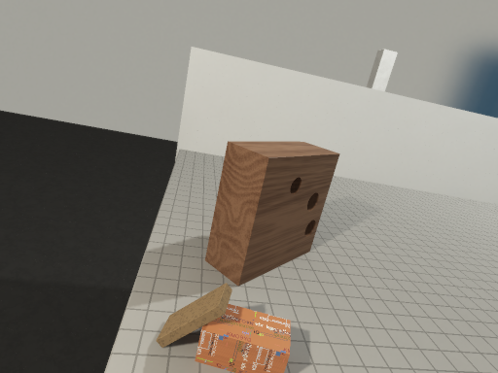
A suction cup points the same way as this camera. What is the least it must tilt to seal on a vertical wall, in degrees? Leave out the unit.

18

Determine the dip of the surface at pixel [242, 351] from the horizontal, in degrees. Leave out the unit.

90

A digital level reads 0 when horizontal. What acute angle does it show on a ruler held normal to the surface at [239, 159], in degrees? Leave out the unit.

0

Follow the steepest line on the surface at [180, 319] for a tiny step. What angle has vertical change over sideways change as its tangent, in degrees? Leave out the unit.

48

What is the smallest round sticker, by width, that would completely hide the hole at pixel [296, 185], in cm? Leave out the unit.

3

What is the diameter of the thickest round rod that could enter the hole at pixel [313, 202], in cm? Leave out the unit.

4

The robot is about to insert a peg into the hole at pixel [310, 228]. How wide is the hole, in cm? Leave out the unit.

3

